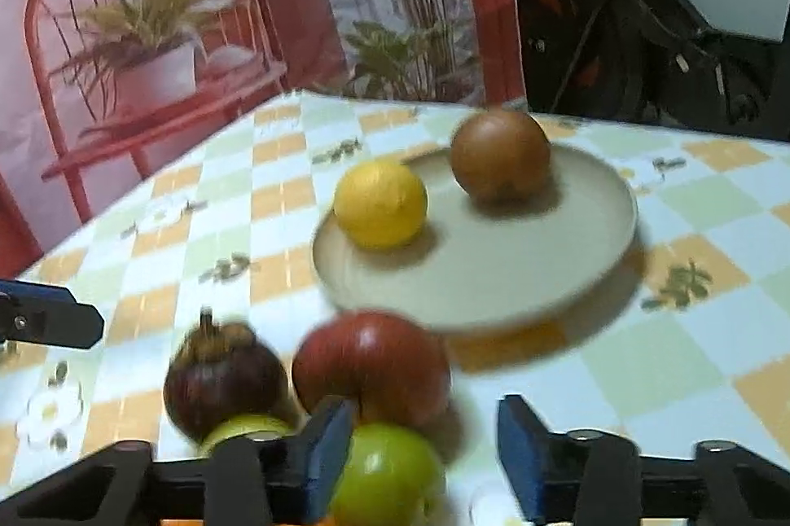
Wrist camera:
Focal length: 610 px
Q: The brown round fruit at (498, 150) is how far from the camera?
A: 14.4 in
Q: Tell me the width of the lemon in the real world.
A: 2.2 in
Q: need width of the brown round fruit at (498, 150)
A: 2.5 in
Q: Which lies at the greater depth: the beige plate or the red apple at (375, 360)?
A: The beige plate
